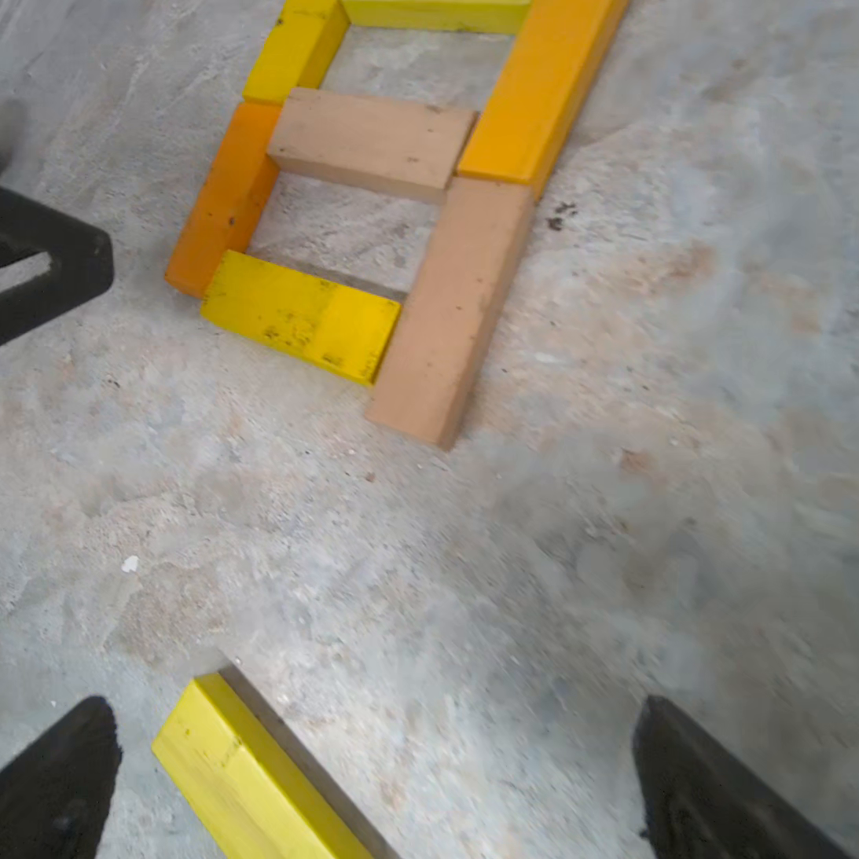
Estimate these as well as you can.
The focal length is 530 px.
1. How far away from the fingertips is the loose yellow block located at column 255, row 784? No need to be exact. Write numbers in words.
eleven centimetres
